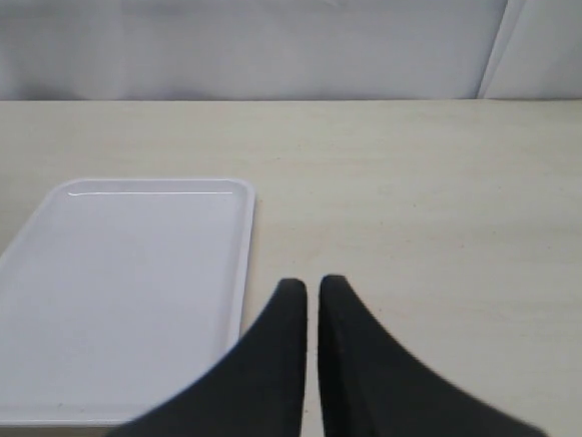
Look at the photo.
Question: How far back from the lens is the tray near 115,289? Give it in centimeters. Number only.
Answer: 36.4

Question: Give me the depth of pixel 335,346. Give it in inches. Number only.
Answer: 3.5

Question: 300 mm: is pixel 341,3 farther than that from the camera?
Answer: Yes.

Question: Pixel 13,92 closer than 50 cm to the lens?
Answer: No.

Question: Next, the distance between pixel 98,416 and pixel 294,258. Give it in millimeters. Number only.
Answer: 169

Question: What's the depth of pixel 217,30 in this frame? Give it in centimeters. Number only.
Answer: 57.8

